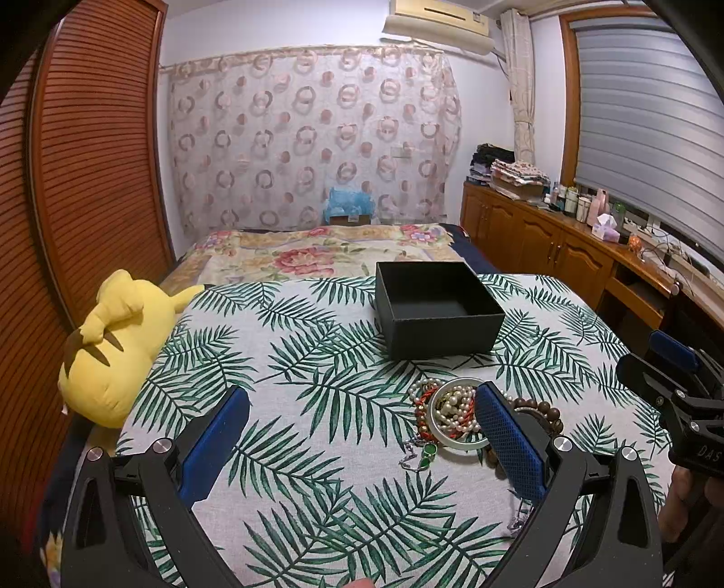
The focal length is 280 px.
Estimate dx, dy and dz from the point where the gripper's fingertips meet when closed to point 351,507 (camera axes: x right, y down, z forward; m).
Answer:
(-0.007, 0.114, 0.038)

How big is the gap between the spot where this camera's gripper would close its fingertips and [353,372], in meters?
0.157

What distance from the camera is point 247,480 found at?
0.179m

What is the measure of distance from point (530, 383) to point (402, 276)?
0.714 feet

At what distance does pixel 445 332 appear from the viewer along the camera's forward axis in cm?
27.9

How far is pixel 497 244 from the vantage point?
1786 millimetres

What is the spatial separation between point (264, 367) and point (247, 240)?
49.05 inches

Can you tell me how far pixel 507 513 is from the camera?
0.152 meters

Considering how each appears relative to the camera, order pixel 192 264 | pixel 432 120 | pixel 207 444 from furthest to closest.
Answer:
pixel 432 120 → pixel 192 264 → pixel 207 444

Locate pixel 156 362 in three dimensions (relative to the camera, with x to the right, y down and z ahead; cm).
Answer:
(-25.2, 6.7, 27.0)

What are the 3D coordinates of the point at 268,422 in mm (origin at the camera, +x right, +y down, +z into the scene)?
(-85, 104, 229)

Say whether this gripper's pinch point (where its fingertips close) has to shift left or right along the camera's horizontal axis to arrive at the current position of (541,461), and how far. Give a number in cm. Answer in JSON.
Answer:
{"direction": "right", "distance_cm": 5.2}

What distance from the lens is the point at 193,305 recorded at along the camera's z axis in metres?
0.374

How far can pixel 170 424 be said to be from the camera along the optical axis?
8.27 inches

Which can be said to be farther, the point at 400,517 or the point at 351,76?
the point at 351,76

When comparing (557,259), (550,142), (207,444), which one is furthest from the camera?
(550,142)

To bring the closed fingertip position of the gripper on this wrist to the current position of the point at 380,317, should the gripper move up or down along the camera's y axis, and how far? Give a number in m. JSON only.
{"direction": "up", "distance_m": 0.024}

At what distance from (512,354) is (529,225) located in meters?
1.502

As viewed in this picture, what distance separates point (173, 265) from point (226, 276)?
39.6 cm

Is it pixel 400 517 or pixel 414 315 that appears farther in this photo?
pixel 414 315

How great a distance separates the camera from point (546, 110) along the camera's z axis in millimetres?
1332

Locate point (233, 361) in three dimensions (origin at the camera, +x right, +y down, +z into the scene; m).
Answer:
(-0.146, 0.060, 0.290)

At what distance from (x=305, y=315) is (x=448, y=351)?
0.187 meters

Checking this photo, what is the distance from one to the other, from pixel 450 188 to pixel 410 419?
2.287 m

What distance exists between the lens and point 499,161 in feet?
5.143

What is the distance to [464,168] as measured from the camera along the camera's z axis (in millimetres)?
2028
